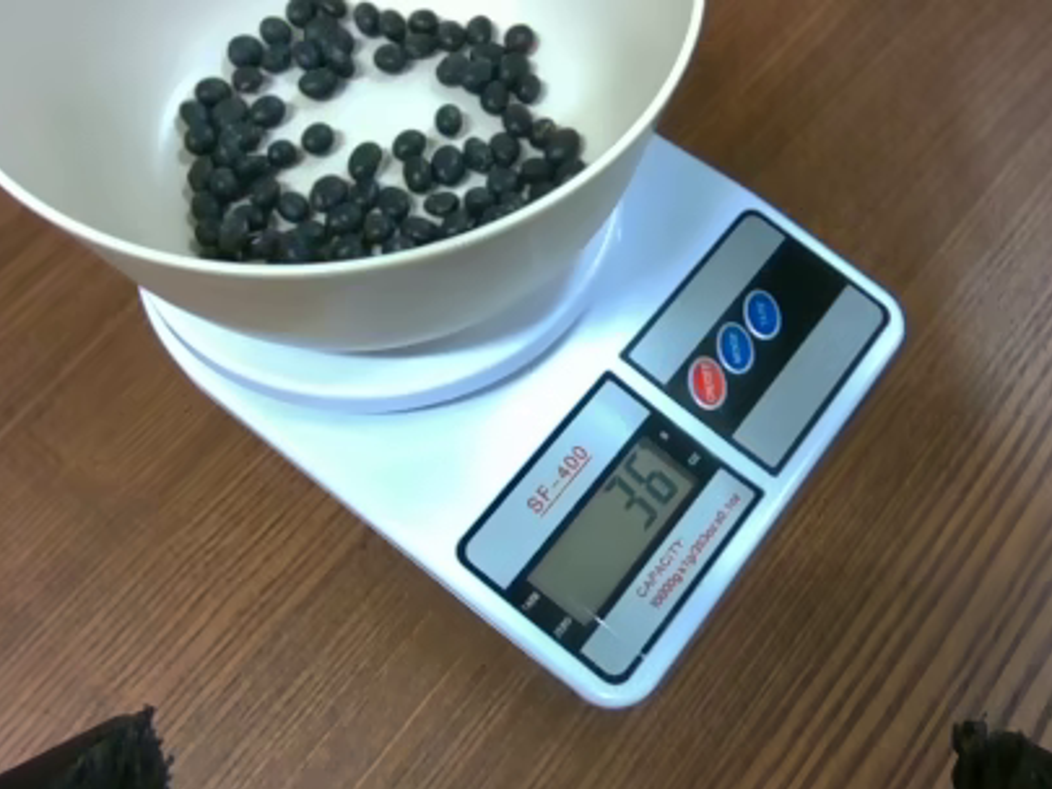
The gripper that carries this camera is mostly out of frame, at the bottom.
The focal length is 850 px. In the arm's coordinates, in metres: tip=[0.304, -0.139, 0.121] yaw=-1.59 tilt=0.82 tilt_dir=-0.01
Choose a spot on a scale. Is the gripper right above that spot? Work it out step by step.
Scale: pixel (577, 450)
Going straight down, the gripper lands at: (572, 782)
Error right in the picture ≈ 0.000 m
Error up in the picture ≈ 0.085 m
Picture right, in the arm's axes = (cos(yaw), sin(yaw)) = (cos(-1.59), sin(-1.59)) = (-0.019, -1.000)
Picture up, in the arm's axes = (-sin(yaw), cos(yaw)) = (1.000, -0.019)
Move = error right × picture right + error up × picture up = 0.000 × (-0.019, -1.000) + 0.085 × (1.000, -0.019) = (0.085, -0.002) m
Goal = tip + move = (0.304, -0.139) + (0.085, -0.002) = (0.389, -0.141) m
Distance to move = √(0.085² + (-0.002)²) = 0.085 m
Lined up (within 0.02 m)? 0.085 ≥ 0.02, so no
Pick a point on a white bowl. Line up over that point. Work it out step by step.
White bowl: pixel (63, 76)
Going straight down, the gripper lands at: (572, 782)
Error right in the picture ≈ -0.128 m
Error up in the picture ≈ 0.162 m
Picture right, in the arm's axes = (cos(yaw), sin(yaw)) = (cos(-1.59), sin(-1.59)) = (-0.019, -1.000)
Picture up, in the arm's axes = (-sin(yaw), cos(yaw)) = (1.000, -0.019)
Move = error right × picture right + error up × picture up = -0.128 × (-0.019, -1.000) + 0.162 × (1.000, -0.019) = (0.164, 0.125) m
Goal = tip + move = (0.304, -0.139) + (0.164, 0.125) = (0.468, -0.014) m
Distance to move = √(0.164² + 0.125²) = 0.206 m
Already lined up (within 0.02 m)? 0.206 ≥ 0.02, so no
